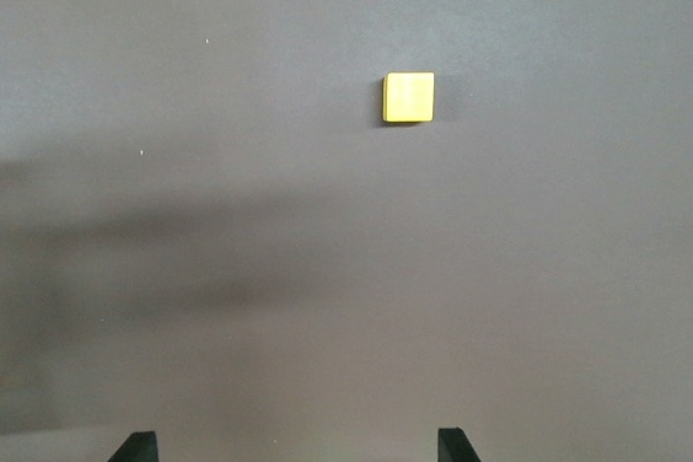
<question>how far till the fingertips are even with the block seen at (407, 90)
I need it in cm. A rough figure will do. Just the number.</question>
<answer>37</answer>
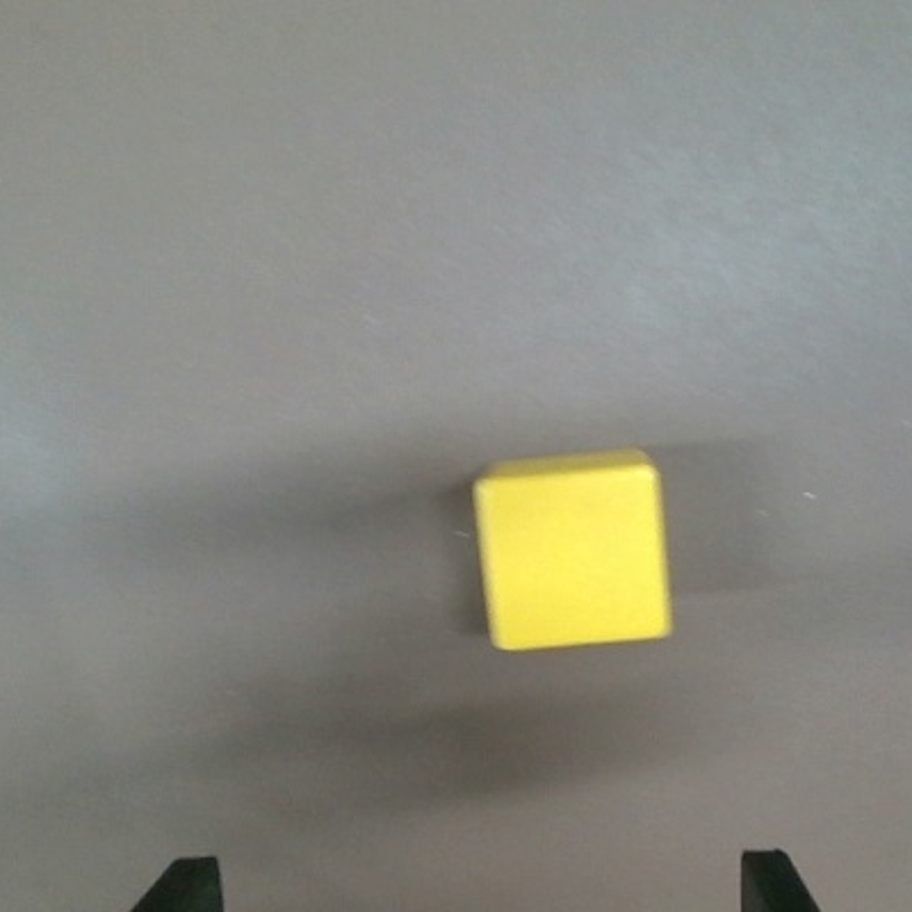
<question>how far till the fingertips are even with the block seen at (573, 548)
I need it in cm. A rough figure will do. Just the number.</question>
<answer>10</answer>
